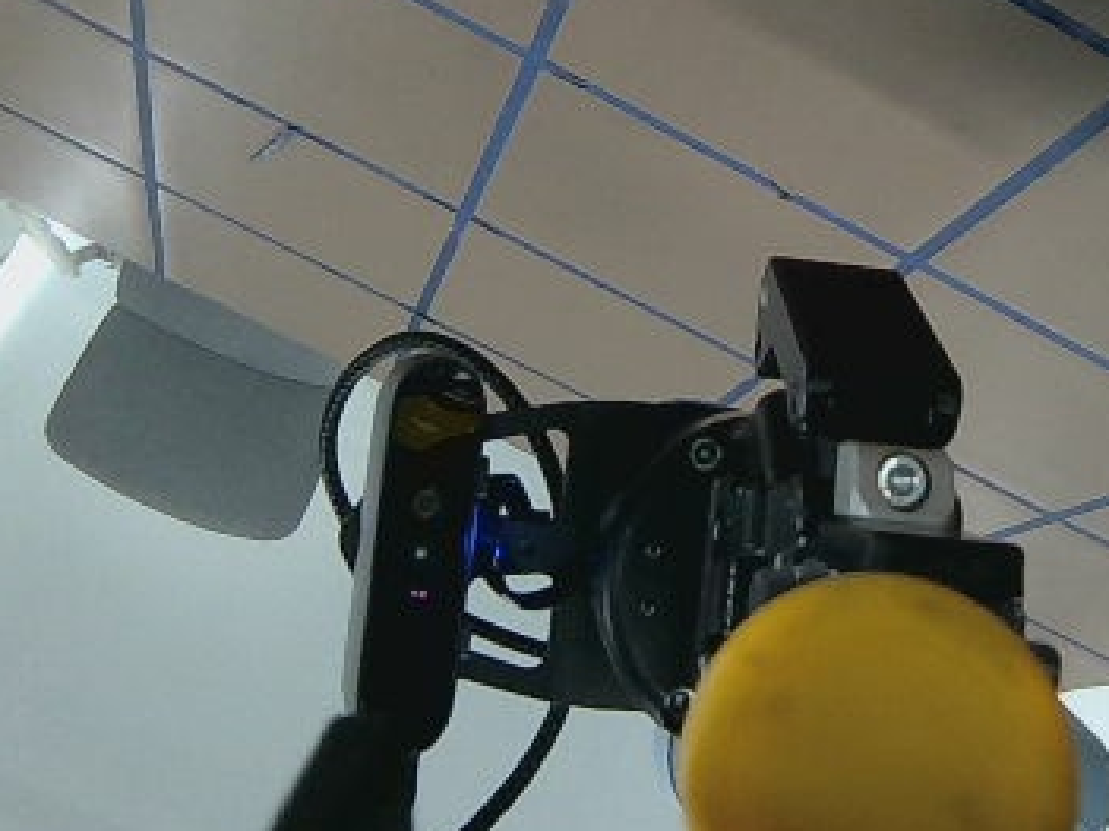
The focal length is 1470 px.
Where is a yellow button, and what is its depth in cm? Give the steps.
Position in the image: (876, 763)
Edges: (680, 770), (1075, 770)
Apparent size = 1075 - 680 = 395 px
Actual size: about 6.6 cm
Distance from the camera = focal length * actual size / apparent size = 1470 * 6.6 / 395 = 24.6 cm
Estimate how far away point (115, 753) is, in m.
2.05
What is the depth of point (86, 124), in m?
1.10
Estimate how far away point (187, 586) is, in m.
2.12
